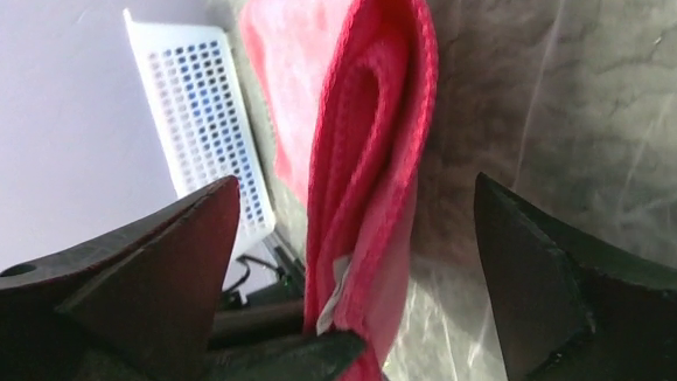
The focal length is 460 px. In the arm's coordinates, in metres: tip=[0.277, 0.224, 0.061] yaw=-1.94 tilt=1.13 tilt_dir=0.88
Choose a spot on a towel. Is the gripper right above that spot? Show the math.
Towel: pixel (342, 46)
Going straight down, the gripper lands at: (477, 149)
Error right in the picture ≈ 0.010 m (measured in the arm's xy plane; from this camera angle, the point appears left of the landing spot)
Error up in the picture ≈ 0.054 m
Picture right, in the arm's axes = (cos(yaw), sin(yaw)) = (cos(-1.94), sin(-1.94)) = (-0.361, -0.933)
Picture up, in the arm's axes = (-sin(yaw), cos(yaw)) = (0.933, -0.361)
Move = error right · picture right + error up · picture up = 0.010 · (-0.361, -0.933) + 0.054 · (0.933, -0.361) = (0.047, -0.029) m
Goal = tip + move = (0.277, 0.224) + (0.047, -0.029) = (0.324, 0.195) m
Distance to move = √(0.047² + (-0.029)²) = 0.055 m
Lined up (within 0.02 m)? 0.055 ≥ 0.02, so no
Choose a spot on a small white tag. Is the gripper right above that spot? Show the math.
Small white tag: pixel (342, 264)
Going straight down, the gripper lands at: (477, 149)
Error right in the picture ≈ 0.018 m (measured in the arm's xy plane; from this camera angle, the point appears left of the landing spot)
Error up in the picture ≈ -0.011 m
Picture right, in the arm's axes = (cos(yaw), sin(yaw)) = (cos(-1.94), sin(-1.94)) = (-0.361, -0.933)
Picture up, in the arm's axes = (-sin(yaw), cos(yaw)) = (0.933, -0.361)
Move = error right · picture right + error up · picture up = 0.018 · (-0.361, -0.933) + (-0.011) · (0.933, -0.361) = (-0.017, -0.013) m
Goal = tip + move = (0.277, 0.224) + (-0.017, -0.013) = (0.260, 0.211) m
Distance to move = √((-0.017)² + (-0.013)²) = 0.021 m
Lined up (within 0.02 m)? 0.021 ≥ 0.02, so no
